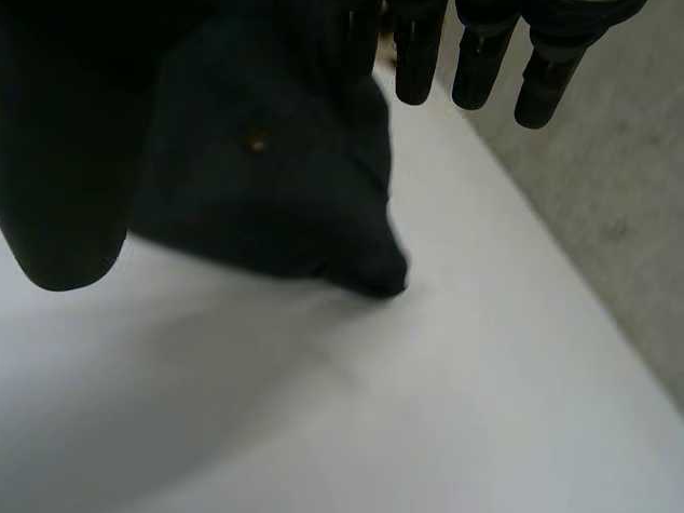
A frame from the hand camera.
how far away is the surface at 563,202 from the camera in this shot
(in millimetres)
611 mm
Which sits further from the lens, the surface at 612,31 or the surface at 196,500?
the surface at 612,31
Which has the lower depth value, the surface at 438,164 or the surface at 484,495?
the surface at 484,495
